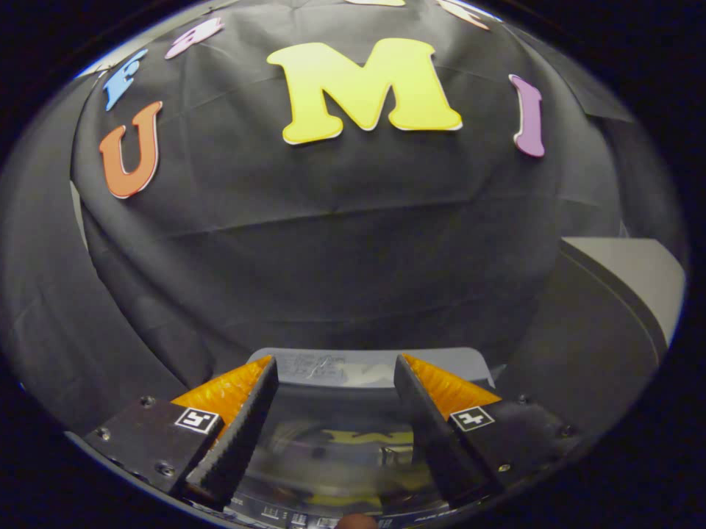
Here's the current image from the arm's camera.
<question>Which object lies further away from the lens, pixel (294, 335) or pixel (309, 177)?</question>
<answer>Pixel (294, 335), by depth.</answer>
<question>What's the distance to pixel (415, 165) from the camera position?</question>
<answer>It's 42.6 centimeters away.</answer>
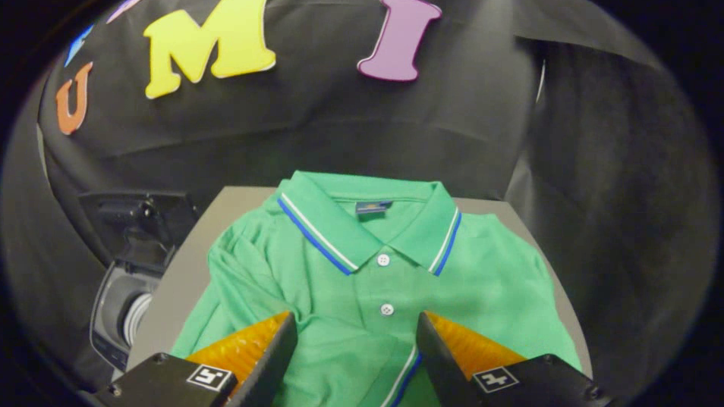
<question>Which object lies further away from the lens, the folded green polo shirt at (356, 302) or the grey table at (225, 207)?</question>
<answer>The grey table, by depth.</answer>
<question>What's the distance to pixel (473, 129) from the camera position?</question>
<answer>It's 55.1 centimeters away.</answer>
